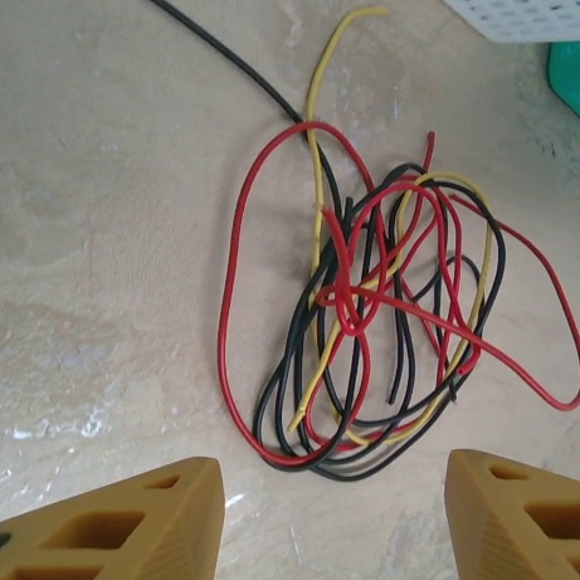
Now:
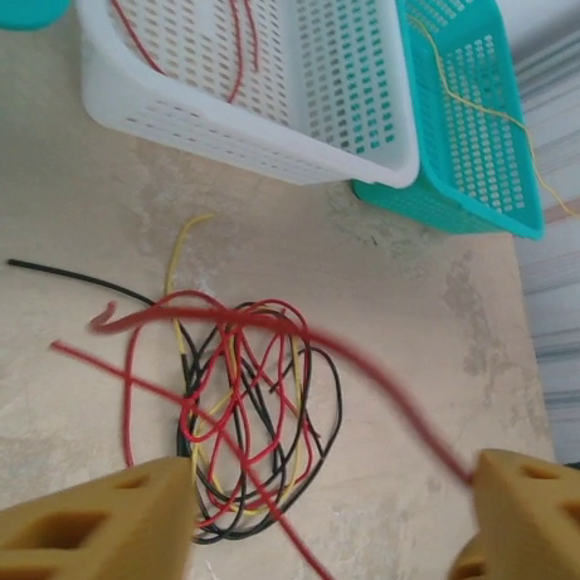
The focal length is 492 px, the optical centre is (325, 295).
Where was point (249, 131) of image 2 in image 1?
out of view
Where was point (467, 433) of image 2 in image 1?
out of view
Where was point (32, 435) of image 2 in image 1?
[90, 313]
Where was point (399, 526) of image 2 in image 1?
hidden
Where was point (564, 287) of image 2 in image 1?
out of view
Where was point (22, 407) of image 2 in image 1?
[81, 266]
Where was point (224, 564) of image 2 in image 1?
[310, 531]
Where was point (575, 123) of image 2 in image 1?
out of view
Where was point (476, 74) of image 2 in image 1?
out of view
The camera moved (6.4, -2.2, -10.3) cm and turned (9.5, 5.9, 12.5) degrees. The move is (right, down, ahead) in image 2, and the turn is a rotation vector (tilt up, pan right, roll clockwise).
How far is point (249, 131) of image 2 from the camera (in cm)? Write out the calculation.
In image 1: out of view, so can't triangulate
Depth by eye ≈ 27.4 cm
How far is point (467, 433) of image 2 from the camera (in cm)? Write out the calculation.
In image 1: out of view, so can't triangulate
Depth by eye ≈ 55.8 cm
